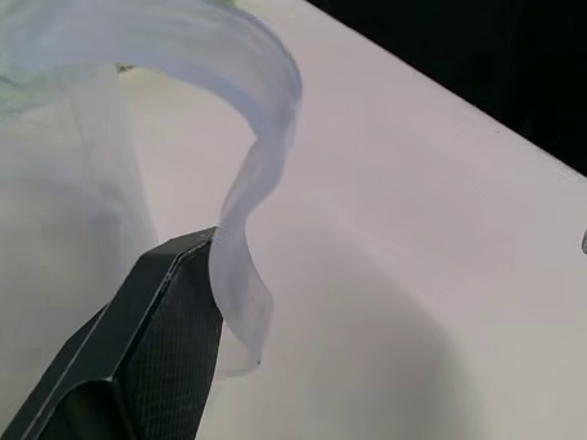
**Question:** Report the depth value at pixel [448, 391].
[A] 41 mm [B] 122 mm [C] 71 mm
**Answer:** B

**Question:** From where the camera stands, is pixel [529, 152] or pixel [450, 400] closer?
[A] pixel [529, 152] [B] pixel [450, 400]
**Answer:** B

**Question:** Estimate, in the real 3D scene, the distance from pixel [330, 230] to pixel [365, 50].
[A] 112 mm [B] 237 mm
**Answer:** A

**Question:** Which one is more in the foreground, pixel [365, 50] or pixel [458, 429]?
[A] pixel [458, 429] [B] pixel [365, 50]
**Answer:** A

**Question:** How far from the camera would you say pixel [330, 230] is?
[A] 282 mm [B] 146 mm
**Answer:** B

